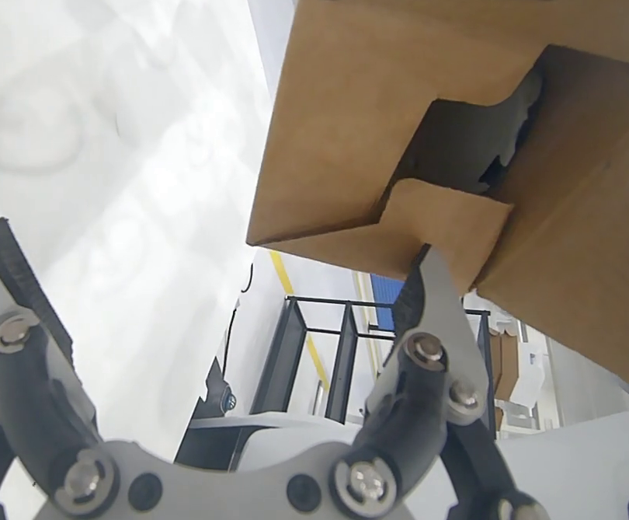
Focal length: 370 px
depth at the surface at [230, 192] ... 19 inches
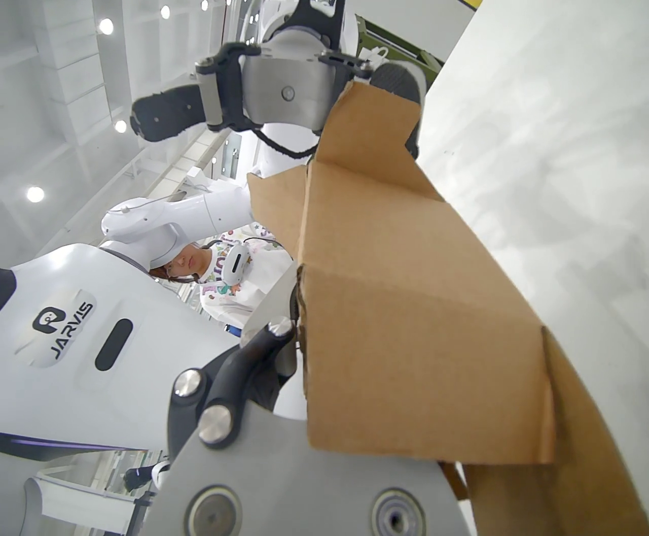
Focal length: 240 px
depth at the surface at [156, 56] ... 153 inches
